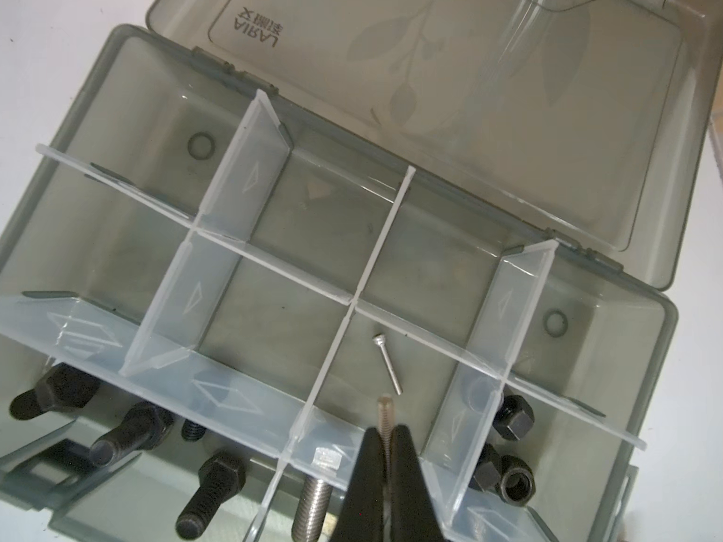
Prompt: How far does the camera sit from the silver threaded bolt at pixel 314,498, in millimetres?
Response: That's 165 mm.

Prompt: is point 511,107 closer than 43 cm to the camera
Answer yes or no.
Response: Yes.

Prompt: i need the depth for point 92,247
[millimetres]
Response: Roughly 185 mm from the viewpoint.

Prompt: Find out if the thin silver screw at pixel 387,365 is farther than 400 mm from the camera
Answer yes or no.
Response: No.

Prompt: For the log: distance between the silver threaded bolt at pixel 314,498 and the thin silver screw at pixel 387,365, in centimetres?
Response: Best guess: 7.2 cm.

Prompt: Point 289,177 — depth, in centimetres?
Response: Around 19.1 cm.

